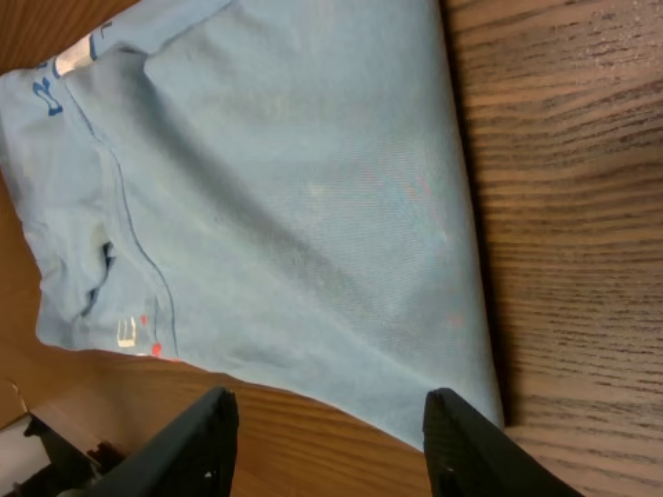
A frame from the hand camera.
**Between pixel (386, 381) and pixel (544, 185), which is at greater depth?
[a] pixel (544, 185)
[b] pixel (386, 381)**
[b] pixel (386, 381)

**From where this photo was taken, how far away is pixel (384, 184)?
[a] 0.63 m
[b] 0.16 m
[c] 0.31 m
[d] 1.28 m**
[b] 0.16 m

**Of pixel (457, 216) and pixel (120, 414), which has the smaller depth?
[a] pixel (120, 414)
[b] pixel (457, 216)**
[b] pixel (457, 216)

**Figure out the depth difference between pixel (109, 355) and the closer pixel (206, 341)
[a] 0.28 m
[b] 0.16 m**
[b] 0.16 m

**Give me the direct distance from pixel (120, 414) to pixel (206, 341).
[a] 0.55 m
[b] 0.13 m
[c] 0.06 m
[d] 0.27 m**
[d] 0.27 m

